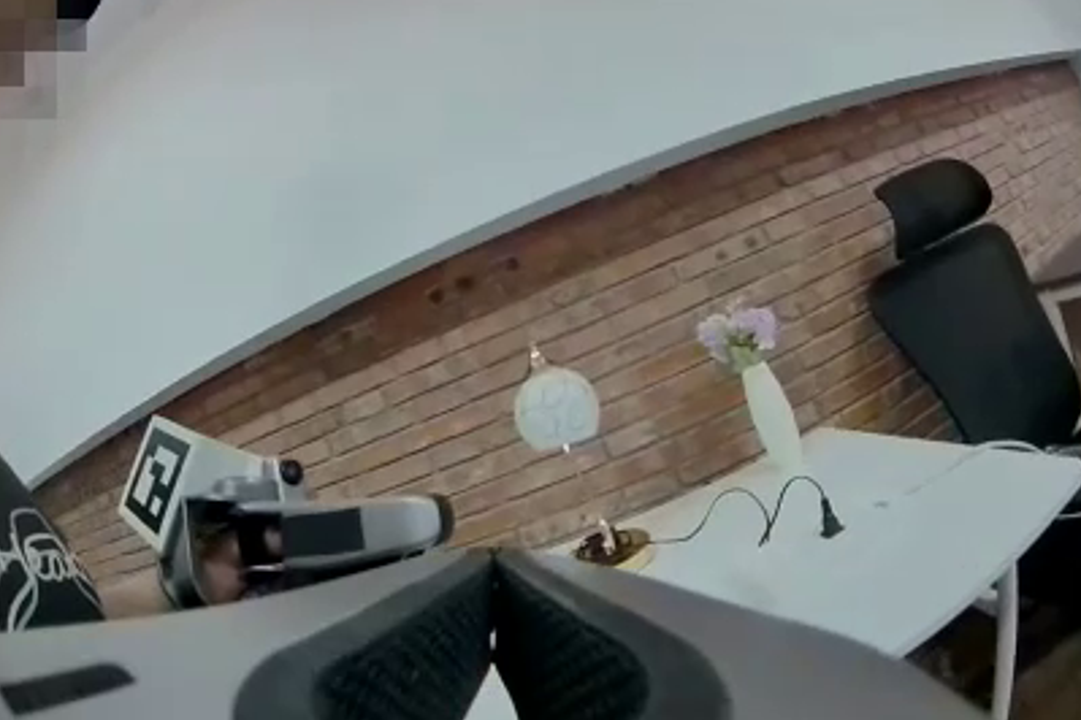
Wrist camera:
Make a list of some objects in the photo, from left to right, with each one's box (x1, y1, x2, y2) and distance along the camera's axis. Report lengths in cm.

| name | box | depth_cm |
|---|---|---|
| purple flower | [696, 306, 780, 371] | 68.6 |
| white vase | [740, 363, 805, 479] | 67.7 |

